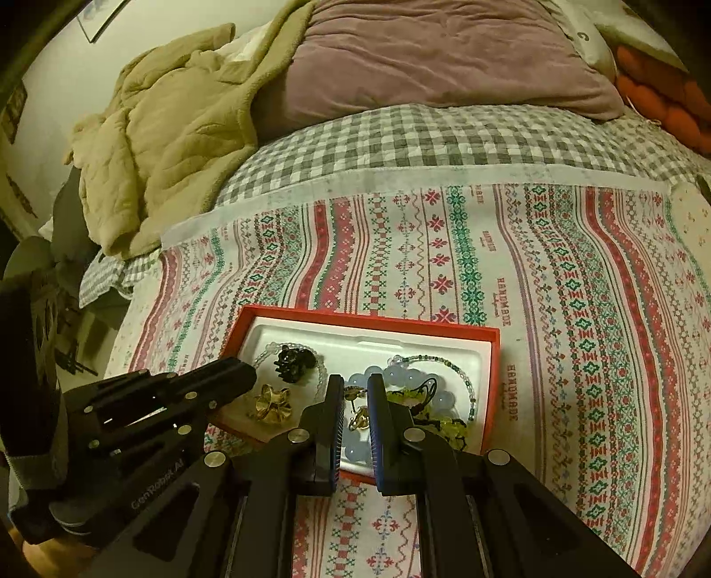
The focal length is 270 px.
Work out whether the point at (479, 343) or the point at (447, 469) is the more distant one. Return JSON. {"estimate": "point at (479, 343)"}
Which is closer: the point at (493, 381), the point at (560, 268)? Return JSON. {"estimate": "point at (493, 381)"}
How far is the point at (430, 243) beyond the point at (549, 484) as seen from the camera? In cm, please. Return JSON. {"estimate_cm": 13.7}
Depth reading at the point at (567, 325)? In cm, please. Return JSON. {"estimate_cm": 16.4}
